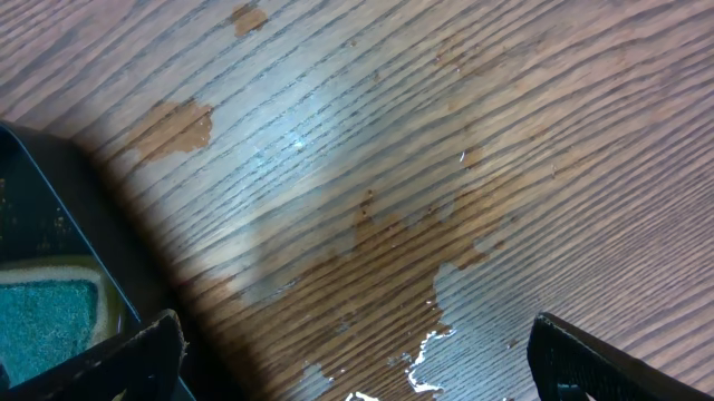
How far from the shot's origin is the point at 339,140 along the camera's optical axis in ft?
0.58

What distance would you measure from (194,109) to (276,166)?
0.05m

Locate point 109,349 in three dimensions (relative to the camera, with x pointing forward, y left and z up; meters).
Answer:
(0.071, 0.048, -0.030)

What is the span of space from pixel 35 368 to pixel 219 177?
110mm

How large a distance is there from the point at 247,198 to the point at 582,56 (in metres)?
0.18

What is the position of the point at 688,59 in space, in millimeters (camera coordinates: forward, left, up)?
(181, -169, 70)

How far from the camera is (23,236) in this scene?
0.17 metres

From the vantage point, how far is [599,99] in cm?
18.1

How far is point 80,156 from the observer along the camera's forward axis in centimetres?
16.8

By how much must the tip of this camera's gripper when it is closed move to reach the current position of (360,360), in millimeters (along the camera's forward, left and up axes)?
(96, -4, -50)

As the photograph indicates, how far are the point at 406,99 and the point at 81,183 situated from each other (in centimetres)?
15.1

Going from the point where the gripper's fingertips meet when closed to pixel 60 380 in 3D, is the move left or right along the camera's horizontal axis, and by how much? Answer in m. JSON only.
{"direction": "left", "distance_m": 0.049}

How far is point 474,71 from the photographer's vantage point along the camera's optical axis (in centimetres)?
17.8

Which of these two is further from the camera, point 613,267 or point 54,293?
point 613,267

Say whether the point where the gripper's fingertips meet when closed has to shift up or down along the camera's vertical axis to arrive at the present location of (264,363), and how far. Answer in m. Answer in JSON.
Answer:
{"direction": "down", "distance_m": 0.051}

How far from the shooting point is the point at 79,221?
138 mm

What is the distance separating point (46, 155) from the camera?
0.463ft

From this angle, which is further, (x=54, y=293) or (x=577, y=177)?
(x=577, y=177)

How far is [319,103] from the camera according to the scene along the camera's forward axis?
176 millimetres

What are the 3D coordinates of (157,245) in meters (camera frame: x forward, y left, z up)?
(0.180, 0.098, -0.023)

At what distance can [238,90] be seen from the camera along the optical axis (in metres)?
0.17

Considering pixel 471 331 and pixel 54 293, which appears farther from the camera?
pixel 471 331

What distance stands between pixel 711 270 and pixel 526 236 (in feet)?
0.34

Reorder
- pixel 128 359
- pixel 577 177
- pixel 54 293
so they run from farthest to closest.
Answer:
pixel 577 177, pixel 54 293, pixel 128 359

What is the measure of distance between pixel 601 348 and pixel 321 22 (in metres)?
0.17

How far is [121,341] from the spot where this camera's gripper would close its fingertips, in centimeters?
5.3

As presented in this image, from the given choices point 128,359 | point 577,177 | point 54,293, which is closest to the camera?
point 128,359
